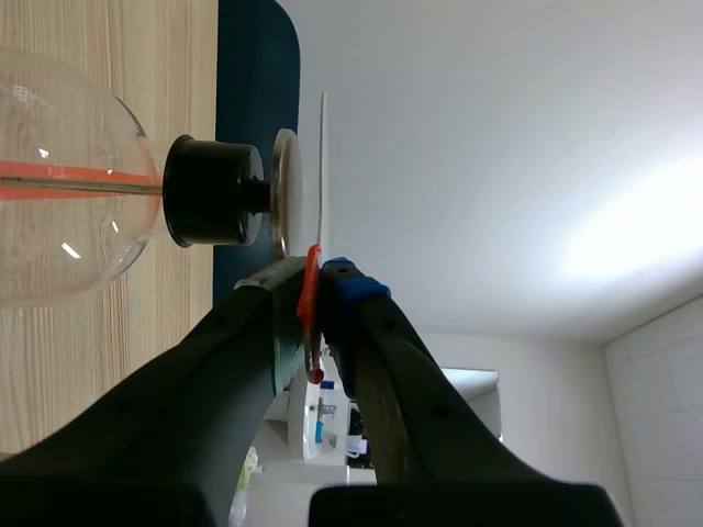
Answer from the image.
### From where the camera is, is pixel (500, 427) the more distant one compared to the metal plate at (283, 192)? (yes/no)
Yes.

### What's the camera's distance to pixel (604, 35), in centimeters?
About 86.4 centimeters.

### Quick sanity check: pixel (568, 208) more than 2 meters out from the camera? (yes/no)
No.

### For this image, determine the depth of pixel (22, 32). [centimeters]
About 22.0 centimeters.

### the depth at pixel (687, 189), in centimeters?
About 122.2 centimeters.

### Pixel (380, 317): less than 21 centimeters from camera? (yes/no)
Yes.

